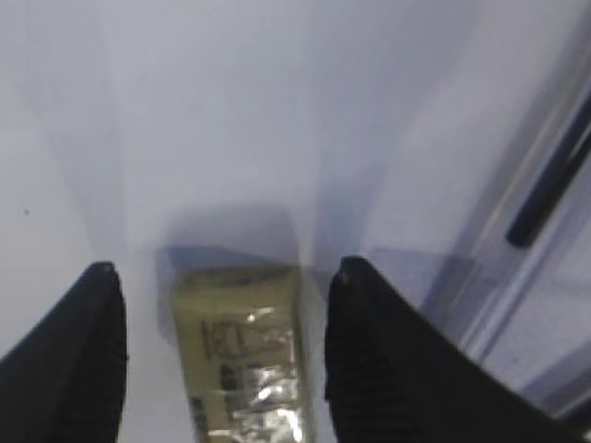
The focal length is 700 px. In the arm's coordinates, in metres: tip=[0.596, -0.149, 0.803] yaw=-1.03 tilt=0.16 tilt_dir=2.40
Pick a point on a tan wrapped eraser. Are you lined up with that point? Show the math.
Tan wrapped eraser: at (245, 357)
Where the gripper would land: (223, 264)
Error right in the image ≈ 0.005 m
Error up in the image ≈ -0.013 m
Image right, in the arm's axes = (cos(yaw), sin(yaw)) = (cos(-1.03), sin(-1.03)) = (0.515, -0.857)
Image up, in the arm's axes = (-sin(yaw), cos(yaw)) = (0.857, 0.515)
Move = error right × image right + error up × image up = 0.005 × (0.515, -0.857) + (-0.013) × (0.857, 0.515) = (-0.009, -0.011) m
Target = tip + move = (0.596, -0.149) + (-0.009, -0.011) = (0.587, -0.160) m
Length of the move = √((-0.009)² + (-0.011)²) = 0.014 m
Lined up (within 0.02 m)? 0.014 < 0.02, so yes
